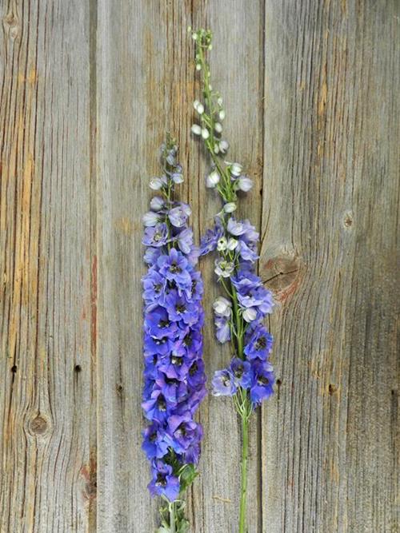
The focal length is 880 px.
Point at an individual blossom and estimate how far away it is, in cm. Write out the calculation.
Location: (164, 481)
Endpoints: (156, 460), (172, 501)
Span in the image = √((172 − 156)² + (501 − 460)²) = 44 px
Real span ≈ 5.0 cm
Depth = focal length × real span / span in the image = 880 × 5.0 / 44 = 100.0 cm
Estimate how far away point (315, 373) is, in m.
1.064
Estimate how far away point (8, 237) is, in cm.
106.5
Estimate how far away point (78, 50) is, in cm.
106.8
